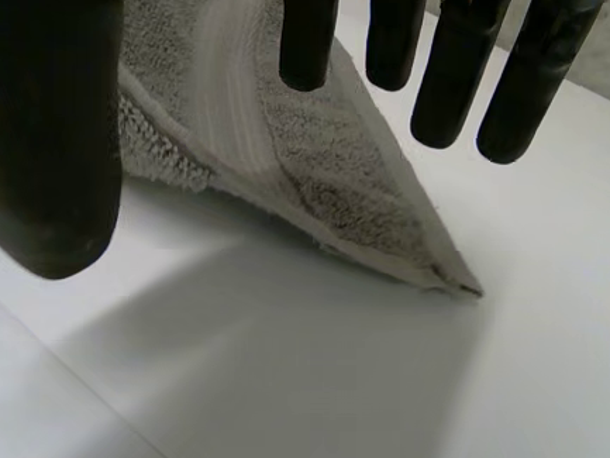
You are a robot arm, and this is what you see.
Input: Along the viewing direction, how far away is the spot at (195,379)? (Unit: millimeters) Answer in a sentence.
Output: The spot at (195,379) sits 235 mm from the camera.
Input: Distance of the spot at (572,245) from the lens? (Unit: millimeters) Answer in a sentence.
Output: The spot at (572,245) lies at roughly 351 mm from the camera.
Input: Which is nearest the camera out of the spot at (274,365) and the spot at (602,107)? Answer in a sentence.
Output: Between the spot at (274,365) and the spot at (602,107), the one more in the foreground is the spot at (274,365).
Input: How far away from the viewer does the spot at (103,285) sit? (Unit: millimeters) Answer in a sentence.
Output: The spot at (103,285) has a depth from the camera of 255 mm.
Input: Find the distance between the spot at (2,372) and the camera. (Unit: millimeters) Answer in a sentence.
Output: From the look of it, the spot at (2,372) is 218 mm from the camera.
Input: What is the distance between the spot at (572,245) and the spot at (274,365), measured point to point? (Unit: millimeters) Answer in a sentence.
Output: A string stretched from the spot at (572,245) to the spot at (274,365) would measure 217 mm.
